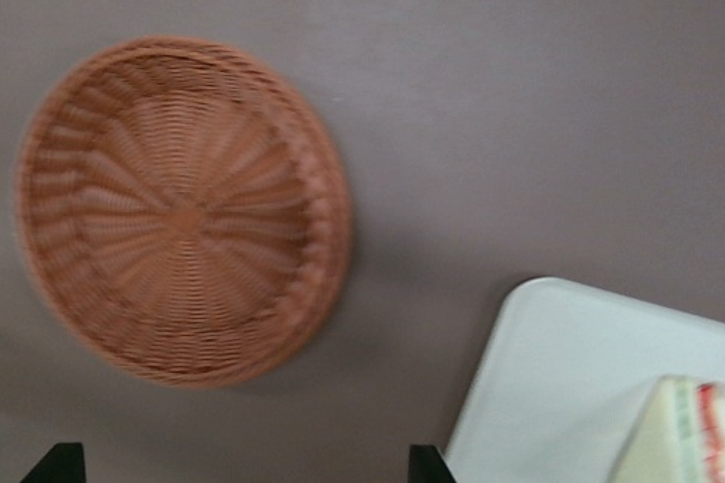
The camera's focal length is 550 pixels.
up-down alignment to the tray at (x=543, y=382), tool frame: down by 10 centimetres
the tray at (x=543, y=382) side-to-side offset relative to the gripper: right by 24 centimetres
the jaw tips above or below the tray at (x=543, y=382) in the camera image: below
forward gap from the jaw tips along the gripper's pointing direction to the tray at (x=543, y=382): 31 centimetres
